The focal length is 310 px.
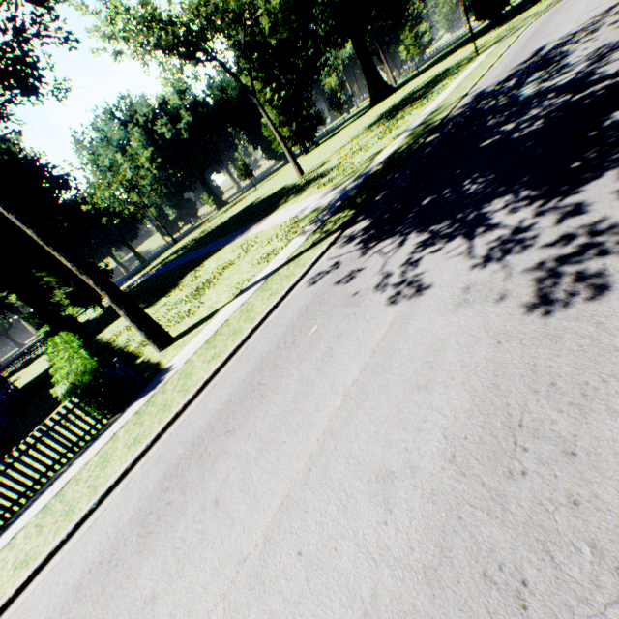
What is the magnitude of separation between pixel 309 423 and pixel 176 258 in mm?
40582

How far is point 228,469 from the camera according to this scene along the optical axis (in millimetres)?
5098

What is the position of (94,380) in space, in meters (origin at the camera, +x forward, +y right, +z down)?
(9.20, -6.39, 2.11)

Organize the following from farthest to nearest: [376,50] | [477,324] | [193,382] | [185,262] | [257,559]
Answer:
[376,50] → [185,262] → [193,382] → [477,324] → [257,559]

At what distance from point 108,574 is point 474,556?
5379 millimetres

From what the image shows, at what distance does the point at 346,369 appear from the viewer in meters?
5.38

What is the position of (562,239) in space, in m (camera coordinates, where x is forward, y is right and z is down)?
(4.97, 4.06, -1.13)

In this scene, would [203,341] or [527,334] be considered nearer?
[527,334]

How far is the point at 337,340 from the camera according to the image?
6.22m

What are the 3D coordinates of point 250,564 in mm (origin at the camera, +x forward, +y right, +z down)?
(3668, -705, 3020)

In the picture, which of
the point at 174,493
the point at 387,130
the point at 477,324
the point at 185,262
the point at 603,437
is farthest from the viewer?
the point at 185,262

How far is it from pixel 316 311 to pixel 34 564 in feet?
24.4

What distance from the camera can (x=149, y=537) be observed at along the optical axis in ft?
16.1

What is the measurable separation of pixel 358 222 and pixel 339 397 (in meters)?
7.85

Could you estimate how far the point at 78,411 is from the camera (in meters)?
12.0

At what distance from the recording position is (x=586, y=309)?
3828mm

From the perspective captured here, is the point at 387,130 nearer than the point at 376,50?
Yes

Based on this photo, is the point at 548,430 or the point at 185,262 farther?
the point at 185,262

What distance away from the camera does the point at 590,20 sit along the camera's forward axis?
50.8ft

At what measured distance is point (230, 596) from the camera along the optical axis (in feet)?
11.5

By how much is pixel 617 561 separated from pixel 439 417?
1746 mm

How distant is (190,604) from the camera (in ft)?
12.1

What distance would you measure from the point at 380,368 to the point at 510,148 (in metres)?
8.17
